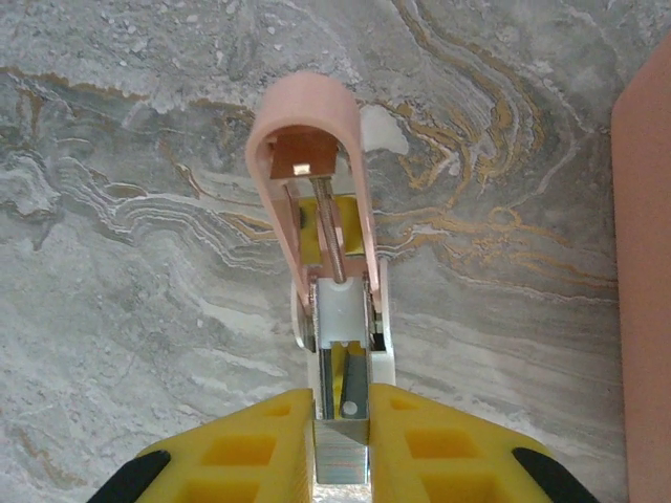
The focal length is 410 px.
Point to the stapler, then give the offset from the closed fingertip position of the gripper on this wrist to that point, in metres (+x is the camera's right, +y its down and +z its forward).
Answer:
(333,304), offset (-0.002, -0.021, 0.022)

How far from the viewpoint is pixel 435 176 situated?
13.4cm

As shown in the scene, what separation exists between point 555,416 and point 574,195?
0.069 m

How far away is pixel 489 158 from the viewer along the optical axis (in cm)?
13.2

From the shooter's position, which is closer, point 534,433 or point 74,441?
point 534,433

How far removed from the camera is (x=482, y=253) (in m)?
0.131

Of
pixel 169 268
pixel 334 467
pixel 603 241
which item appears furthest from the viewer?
pixel 169 268

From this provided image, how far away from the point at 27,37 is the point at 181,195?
0.094 meters

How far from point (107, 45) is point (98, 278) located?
3.52 inches

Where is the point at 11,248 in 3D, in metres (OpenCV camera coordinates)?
(-0.127, -0.001, 0.158)

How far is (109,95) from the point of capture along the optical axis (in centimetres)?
15.5

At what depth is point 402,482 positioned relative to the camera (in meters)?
0.056

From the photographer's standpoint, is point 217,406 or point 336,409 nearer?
point 336,409

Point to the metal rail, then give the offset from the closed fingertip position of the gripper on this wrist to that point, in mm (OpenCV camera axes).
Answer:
[327,224], offset (-3, -42, 5)

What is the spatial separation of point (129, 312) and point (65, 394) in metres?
0.040

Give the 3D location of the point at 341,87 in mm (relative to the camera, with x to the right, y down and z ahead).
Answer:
(1, -32, 80)

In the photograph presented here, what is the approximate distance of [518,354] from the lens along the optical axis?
0.418 ft

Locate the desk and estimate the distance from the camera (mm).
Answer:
[127, 210], 151 mm

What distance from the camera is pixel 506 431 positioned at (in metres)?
0.069

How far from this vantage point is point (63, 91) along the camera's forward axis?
158 mm
